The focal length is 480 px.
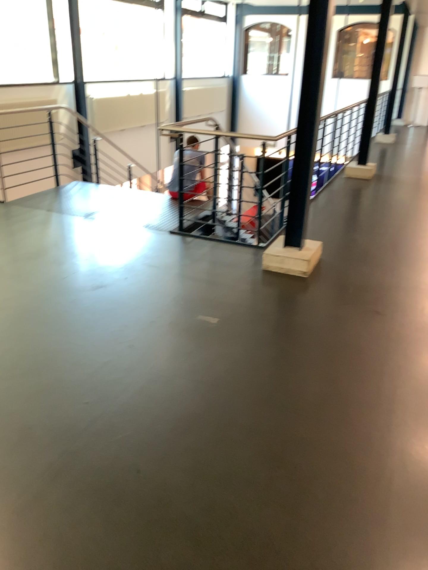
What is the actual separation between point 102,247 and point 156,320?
4.78 feet

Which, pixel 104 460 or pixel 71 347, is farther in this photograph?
pixel 71 347

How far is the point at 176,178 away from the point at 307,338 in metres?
2.33

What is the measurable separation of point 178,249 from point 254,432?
2.37 meters

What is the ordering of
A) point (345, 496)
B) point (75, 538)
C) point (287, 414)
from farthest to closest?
point (287, 414), point (345, 496), point (75, 538)

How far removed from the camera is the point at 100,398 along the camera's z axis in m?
2.36

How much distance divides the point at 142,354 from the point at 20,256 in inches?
75.4

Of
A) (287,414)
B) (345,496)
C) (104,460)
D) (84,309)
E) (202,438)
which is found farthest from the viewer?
(84,309)

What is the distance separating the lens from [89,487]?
1.86 metres

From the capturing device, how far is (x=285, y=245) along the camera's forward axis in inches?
157

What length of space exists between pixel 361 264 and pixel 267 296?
1.08 meters

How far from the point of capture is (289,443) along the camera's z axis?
6.95 ft

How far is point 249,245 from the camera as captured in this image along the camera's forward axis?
4414mm

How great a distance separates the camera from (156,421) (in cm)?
223

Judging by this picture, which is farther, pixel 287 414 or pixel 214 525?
pixel 287 414

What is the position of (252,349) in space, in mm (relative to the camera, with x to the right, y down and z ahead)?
(231, 421, 2826)

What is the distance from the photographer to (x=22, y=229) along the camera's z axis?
15.5 ft

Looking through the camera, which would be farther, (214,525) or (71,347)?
(71,347)

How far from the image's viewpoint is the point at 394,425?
2.24 meters

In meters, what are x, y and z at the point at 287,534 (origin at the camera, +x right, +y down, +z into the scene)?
(0.27, 0.92, 1.71)

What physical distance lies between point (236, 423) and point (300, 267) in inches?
72.2

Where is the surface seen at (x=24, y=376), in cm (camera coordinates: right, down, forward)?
(-99, 52, 251)

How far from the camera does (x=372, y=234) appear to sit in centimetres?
483
